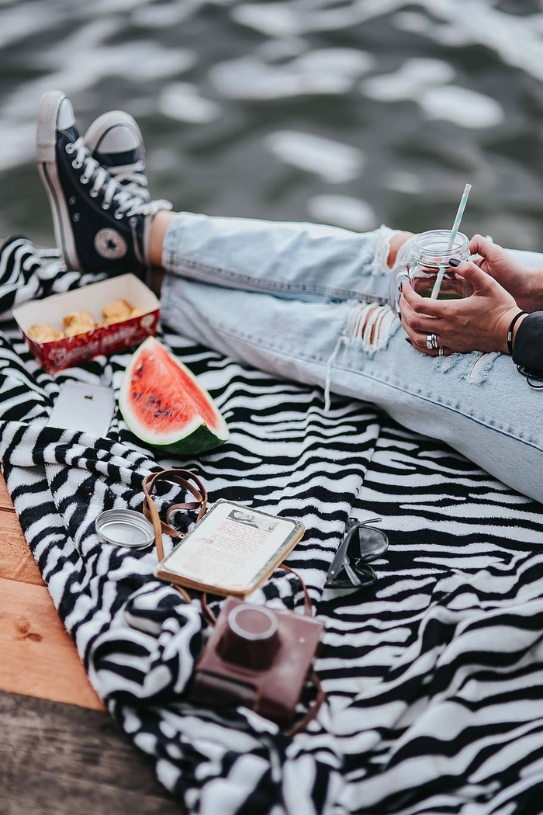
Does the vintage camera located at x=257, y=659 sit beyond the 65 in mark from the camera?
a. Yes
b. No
b
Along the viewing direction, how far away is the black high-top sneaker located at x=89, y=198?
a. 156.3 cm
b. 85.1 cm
a
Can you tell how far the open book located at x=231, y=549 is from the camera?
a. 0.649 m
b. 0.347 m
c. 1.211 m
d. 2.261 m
c
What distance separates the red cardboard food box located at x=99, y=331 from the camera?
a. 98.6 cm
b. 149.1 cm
b
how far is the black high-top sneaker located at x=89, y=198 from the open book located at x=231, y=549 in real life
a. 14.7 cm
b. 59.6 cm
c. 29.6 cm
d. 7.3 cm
b
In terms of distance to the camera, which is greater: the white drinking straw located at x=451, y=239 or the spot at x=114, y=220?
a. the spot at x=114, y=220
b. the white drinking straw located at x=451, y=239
a
